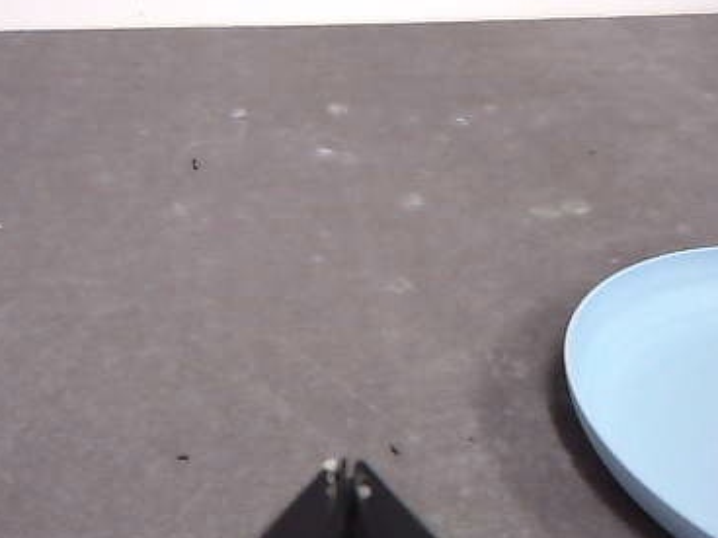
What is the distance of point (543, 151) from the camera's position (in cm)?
54.1

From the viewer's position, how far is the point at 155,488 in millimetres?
287

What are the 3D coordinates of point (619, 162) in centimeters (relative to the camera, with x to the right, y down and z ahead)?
(15.3, -6.2, 52.9)

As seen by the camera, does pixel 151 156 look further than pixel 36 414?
Yes

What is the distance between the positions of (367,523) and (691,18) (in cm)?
78.6

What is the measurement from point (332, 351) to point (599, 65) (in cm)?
42.3

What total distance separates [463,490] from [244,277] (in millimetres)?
159

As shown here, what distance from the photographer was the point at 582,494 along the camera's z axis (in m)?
0.29

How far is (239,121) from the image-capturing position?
571 mm

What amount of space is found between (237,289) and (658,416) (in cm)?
18.5

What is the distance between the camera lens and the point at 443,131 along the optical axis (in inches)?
22.27

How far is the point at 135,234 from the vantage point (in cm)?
43.8

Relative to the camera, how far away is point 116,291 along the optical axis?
0.39 m

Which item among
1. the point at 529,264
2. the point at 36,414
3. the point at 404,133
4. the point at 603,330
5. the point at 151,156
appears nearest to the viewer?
the point at 36,414

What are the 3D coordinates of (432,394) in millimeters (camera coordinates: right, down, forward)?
(28, 48, 335)

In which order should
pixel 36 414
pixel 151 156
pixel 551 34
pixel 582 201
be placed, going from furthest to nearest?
pixel 551 34 > pixel 151 156 > pixel 582 201 > pixel 36 414

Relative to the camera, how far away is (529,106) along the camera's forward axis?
606 mm

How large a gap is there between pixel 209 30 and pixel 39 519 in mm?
542

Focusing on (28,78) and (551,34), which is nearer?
(28,78)

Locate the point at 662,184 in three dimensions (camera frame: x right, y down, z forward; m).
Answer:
(0.170, -0.047, 0.503)

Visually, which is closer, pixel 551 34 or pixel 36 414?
pixel 36 414

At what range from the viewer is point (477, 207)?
47.4cm
